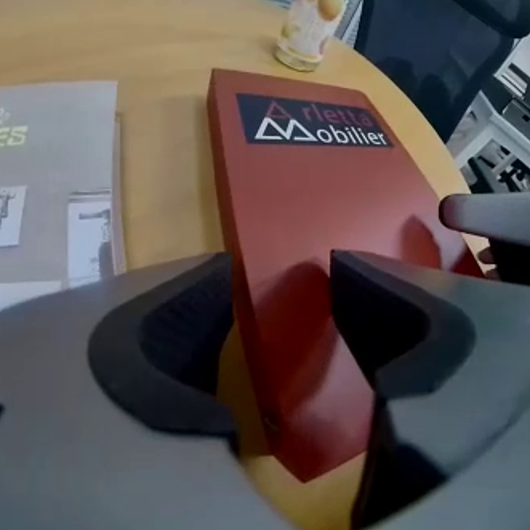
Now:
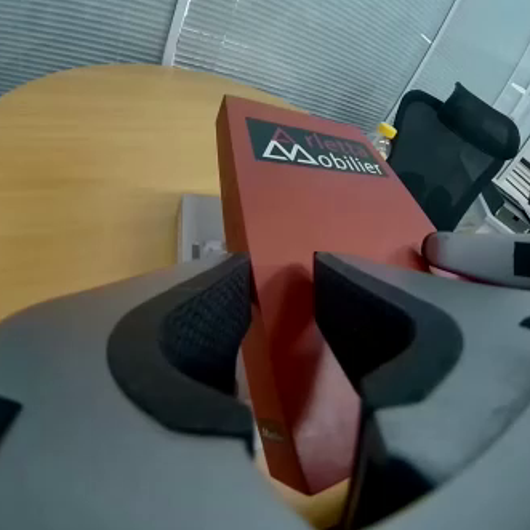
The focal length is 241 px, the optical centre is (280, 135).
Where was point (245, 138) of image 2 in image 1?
moved
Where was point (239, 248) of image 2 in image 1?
on the gripper
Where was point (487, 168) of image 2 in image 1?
[491, 55]
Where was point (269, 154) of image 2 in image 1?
moved
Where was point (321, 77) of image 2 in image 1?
out of view
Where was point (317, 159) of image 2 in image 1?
moved
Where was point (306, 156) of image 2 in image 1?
moved
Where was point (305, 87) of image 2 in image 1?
out of view
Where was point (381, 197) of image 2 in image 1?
moved
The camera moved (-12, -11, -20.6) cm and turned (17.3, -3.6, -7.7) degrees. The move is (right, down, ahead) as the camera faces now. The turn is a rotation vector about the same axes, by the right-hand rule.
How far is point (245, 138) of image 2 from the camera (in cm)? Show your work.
Match in image 1: it moved, so can't triangulate
Depth: about 15.1 cm
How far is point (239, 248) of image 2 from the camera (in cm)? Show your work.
Match in image 1: it moves with the camera, so can't triangulate
Depth: about 11.5 cm
